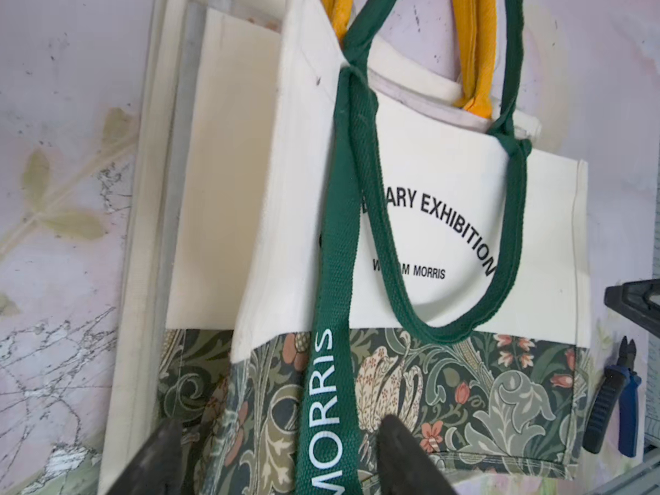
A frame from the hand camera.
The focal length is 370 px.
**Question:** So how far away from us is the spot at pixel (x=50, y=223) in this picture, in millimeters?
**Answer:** Approximately 166 mm

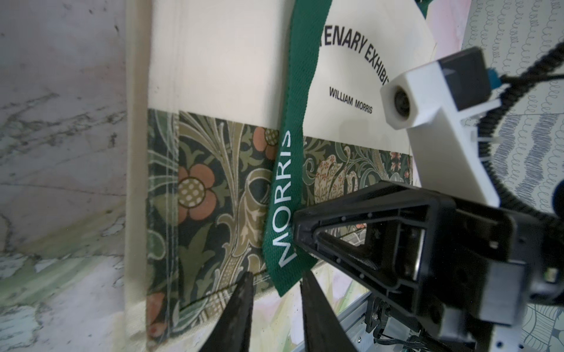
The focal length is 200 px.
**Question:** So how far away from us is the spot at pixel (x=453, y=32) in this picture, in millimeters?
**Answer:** Approximately 472 mm

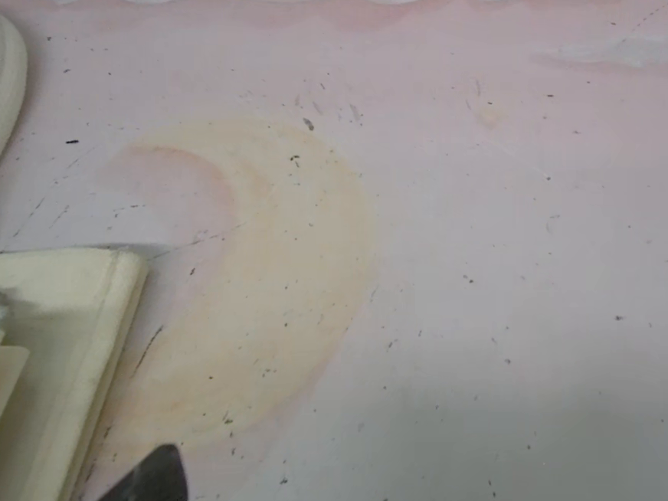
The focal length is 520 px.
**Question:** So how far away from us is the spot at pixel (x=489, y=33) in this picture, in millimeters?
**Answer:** Approximately 278 mm

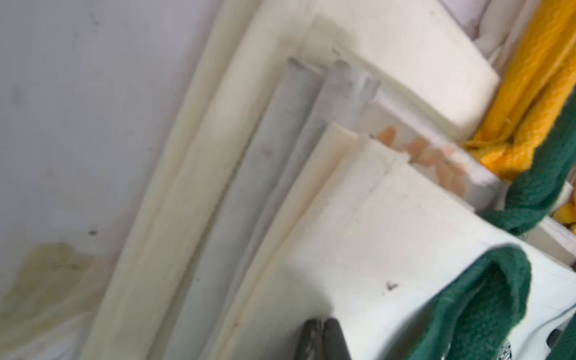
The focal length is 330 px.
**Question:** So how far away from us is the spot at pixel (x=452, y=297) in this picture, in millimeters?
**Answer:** Approximately 117 mm

